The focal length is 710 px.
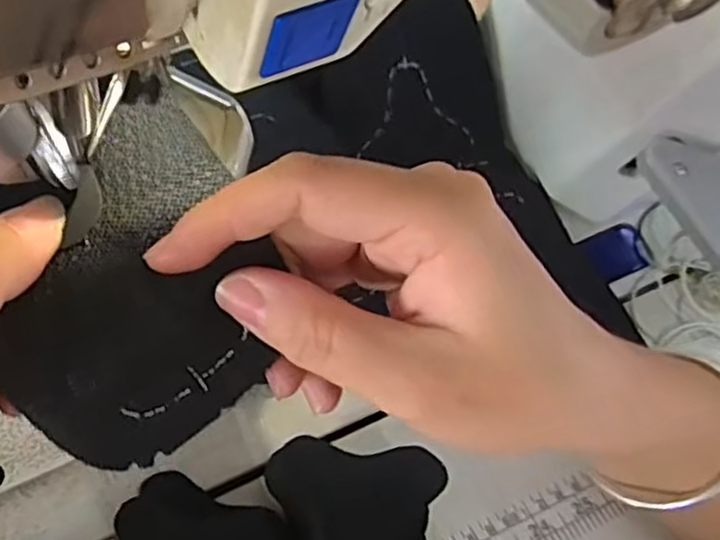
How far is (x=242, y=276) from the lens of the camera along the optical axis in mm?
176

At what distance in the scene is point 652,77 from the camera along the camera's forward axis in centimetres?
34.5

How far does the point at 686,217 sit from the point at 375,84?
0.524 ft

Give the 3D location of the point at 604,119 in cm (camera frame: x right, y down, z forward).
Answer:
(11.4, -7.3, 38.2)

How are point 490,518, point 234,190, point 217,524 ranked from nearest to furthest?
point 234,190 → point 217,524 → point 490,518

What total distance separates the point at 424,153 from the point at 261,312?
248 mm

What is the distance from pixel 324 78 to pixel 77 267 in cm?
24.0

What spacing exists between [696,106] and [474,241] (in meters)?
0.216

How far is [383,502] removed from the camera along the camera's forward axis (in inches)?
12.87

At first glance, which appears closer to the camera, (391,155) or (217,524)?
(217,524)

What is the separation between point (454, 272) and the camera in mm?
173

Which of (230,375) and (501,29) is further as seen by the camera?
(501,29)

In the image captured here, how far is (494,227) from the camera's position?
0.578 ft

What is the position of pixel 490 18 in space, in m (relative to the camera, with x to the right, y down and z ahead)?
(0.066, -0.136, 0.413)

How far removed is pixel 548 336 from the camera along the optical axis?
0.187m

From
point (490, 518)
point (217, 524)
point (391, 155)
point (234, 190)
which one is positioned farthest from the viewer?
point (391, 155)

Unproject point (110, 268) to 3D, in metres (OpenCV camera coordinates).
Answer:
(-0.065, -0.001, 0.174)

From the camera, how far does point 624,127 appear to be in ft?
1.232

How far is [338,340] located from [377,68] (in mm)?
251

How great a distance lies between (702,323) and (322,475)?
0.244m

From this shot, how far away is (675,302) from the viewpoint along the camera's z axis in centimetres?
43.7

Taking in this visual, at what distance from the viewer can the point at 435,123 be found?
1.336 ft

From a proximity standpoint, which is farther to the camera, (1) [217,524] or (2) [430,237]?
(1) [217,524]
